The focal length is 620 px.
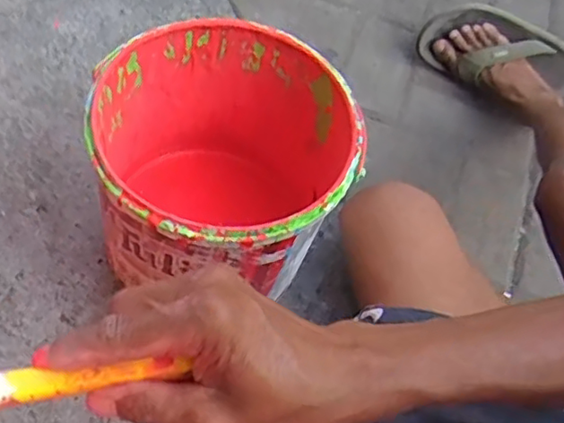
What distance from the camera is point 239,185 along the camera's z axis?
23.72 inches

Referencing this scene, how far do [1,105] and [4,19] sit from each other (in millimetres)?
132

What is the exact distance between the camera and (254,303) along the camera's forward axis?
0.26 metres

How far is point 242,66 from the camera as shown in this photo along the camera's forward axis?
0.50 metres

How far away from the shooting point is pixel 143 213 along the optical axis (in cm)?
36.9

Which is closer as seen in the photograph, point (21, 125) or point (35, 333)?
point (35, 333)

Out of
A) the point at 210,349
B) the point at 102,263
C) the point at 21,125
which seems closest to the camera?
the point at 210,349

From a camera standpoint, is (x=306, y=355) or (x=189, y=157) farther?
(x=189, y=157)

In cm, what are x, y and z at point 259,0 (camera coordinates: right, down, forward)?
(-4.4, -39.4, 115.8)

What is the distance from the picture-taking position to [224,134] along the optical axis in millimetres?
577

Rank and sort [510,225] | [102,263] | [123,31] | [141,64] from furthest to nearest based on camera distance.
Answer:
[510,225], [123,31], [102,263], [141,64]

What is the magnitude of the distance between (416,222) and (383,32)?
2.346ft

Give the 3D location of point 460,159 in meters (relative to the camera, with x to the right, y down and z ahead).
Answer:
(0.278, -0.083, 1.036)

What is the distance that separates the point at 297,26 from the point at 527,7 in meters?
0.51

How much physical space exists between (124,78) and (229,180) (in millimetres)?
179

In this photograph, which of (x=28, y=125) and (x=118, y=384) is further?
(x=28, y=125)

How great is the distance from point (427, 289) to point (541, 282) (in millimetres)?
492

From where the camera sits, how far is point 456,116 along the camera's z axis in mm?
1074

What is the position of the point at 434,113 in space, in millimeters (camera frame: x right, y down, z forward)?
(246, -162, 1069)

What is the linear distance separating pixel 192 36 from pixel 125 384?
0.974 feet

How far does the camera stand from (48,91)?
0.64 meters

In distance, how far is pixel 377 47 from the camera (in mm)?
1131

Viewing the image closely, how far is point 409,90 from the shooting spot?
108.4 cm
